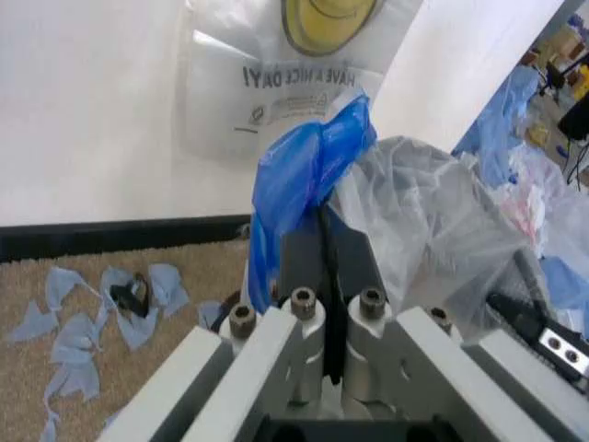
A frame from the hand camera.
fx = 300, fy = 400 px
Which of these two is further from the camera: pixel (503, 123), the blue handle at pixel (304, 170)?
Pixel (503, 123)
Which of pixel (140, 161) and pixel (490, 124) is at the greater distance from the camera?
Pixel (490, 124)
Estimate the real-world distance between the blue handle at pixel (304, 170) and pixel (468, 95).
642 mm
